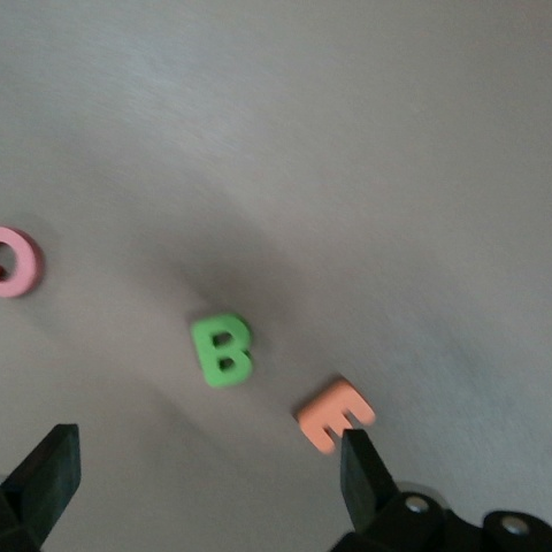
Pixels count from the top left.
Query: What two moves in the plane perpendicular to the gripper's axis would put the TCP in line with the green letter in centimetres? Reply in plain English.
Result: The end effector points straight at the green letter after shifting 0.2 centimetres to the right and 3.2 centimetres up.
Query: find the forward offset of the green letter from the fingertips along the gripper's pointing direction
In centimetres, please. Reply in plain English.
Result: Only counting the approach direction, the green letter is forward of the fingertip plane by 4.4 centimetres.
